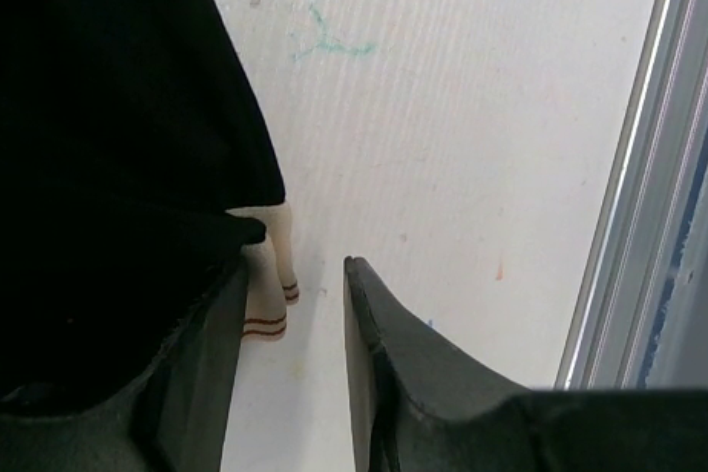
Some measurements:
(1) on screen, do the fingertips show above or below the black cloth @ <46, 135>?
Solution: The fingertips appear below the black cloth @ <46, 135> in the photo.
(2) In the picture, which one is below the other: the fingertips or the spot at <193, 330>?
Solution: In the picture, the spot at <193, 330> is below the fingertips.
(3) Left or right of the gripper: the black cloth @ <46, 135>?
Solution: Looks like left.
